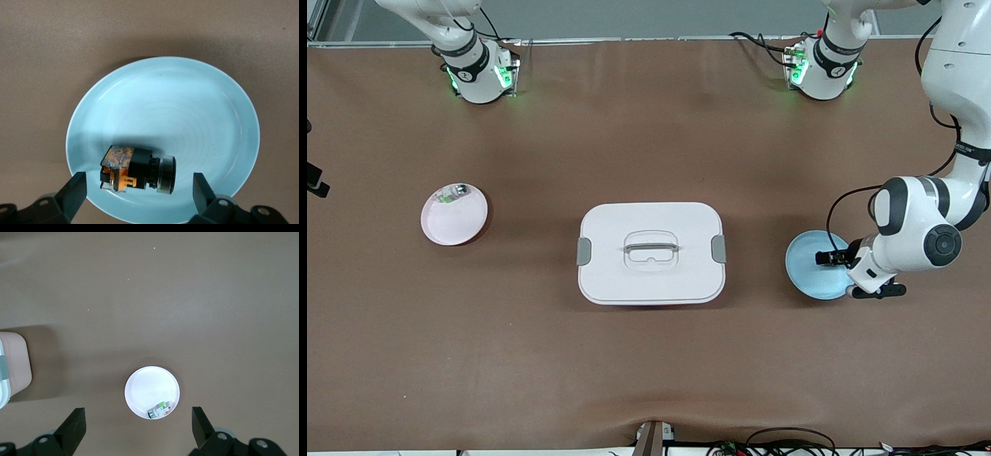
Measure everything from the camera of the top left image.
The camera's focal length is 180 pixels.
Lining up with the blue plate at pixel (186, 107) — what's the left/right and up/down move for the gripper? No need to be exact.
right by 0.05 m and up by 0.07 m
Up or down in the image to point at the orange switch at pixel (138, 169)?
up
How far to go forward till I'm level with the blue plate at pixel (186, 107)? No need to be exact.
0.02 m
